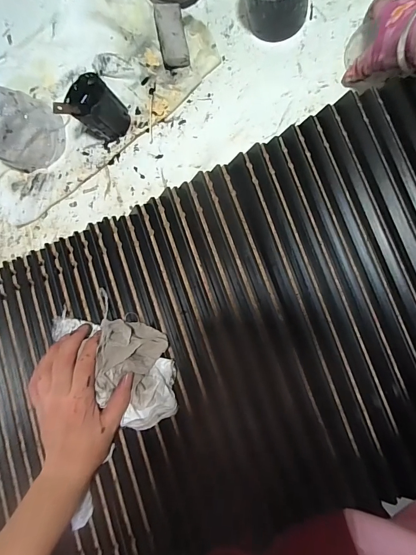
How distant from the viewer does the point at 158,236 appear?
383 mm

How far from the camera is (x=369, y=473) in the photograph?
315mm

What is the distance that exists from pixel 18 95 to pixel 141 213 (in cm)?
22.4

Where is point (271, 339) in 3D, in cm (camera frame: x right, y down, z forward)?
(7.2, 6.5, 34.7)

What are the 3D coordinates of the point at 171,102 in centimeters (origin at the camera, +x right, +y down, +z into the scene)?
(-4.8, -24.1, 42.2)

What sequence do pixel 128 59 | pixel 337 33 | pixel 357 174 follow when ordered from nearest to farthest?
1. pixel 357 174
2. pixel 337 33
3. pixel 128 59

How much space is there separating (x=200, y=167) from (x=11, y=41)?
1.246 feet

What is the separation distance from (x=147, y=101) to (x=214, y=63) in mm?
105

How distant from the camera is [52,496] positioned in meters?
0.331

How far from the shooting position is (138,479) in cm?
38.1

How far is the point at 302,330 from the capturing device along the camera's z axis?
0.337m

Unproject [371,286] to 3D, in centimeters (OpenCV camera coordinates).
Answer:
(17.2, 0.8, 32.1)

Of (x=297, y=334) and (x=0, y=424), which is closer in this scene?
(x=297, y=334)

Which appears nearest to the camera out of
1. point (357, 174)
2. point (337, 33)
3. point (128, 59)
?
point (357, 174)

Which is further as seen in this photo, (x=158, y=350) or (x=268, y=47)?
(x=268, y=47)

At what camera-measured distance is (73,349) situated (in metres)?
0.357

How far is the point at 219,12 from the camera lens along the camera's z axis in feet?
1.363

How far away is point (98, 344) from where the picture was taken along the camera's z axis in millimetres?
351

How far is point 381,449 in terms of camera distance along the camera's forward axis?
314 millimetres

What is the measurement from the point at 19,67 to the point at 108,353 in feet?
1.524

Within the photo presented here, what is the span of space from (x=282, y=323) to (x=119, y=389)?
189 millimetres

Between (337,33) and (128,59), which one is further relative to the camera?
(128,59)

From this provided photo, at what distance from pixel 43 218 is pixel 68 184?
0.064m
